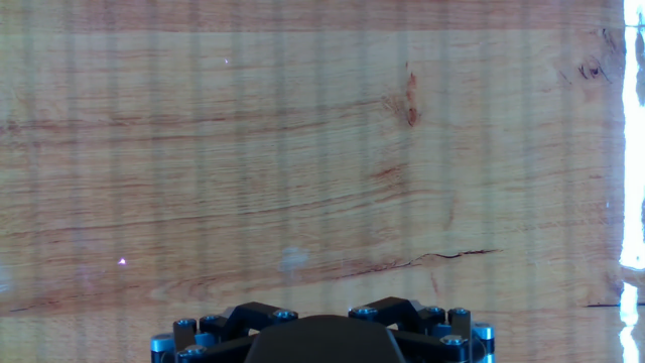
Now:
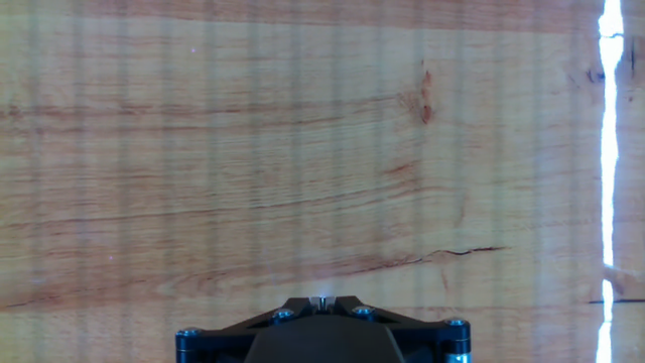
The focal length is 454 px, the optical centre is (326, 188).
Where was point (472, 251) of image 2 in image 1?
[462, 254]
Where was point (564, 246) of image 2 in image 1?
[560, 248]
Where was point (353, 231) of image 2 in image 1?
[340, 235]
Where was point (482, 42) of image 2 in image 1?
[468, 42]
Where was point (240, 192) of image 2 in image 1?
[228, 198]
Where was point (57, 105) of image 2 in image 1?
[53, 119]
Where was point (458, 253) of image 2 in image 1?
[447, 256]
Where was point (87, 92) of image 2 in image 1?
[79, 105]
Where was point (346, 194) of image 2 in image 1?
[332, 198]
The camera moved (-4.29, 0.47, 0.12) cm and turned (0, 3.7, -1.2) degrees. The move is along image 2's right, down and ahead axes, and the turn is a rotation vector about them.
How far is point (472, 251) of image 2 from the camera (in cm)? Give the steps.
In image 1: (462, 254)
Lens distortion: small
Without the rotation = (462, 254) rotated by (0, -3.7, 1.2) degrees = (429, 255)
Parallax in x = 429 − 472 = -43 px
Pixels from centre = 429 − 326 = 103 px
Depth = (focal length × move right − pixels from centre × move ahead) ÷ parallax = (454 × (-4.29) − 103 × 0.12) ÷ (-43) = (-1947.66 − 12.36) ÷ (-43) = -1960.02 ÷ (-43) = 45.6 cm
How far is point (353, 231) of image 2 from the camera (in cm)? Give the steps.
In image 1: (340, 235)
Lens distortion: small
Without the rotation = (340, 235) rotated by (0, -3.7, 1.2) degrees = (310, 235)
Parallax in x = 310 − 353 = -43 px
Pixels from centre = 310 − 326 = -16 px
Depth = (focal length × move right − pixels from centre × move ahead) ÷ parallax = (454 × (-4.29) − (-16) × 0.12) ÷ (-43) = (-1947.66 − (-1.92)) ÷ (-43) = -1945.74 ÷ (-43) = 45.2 cm
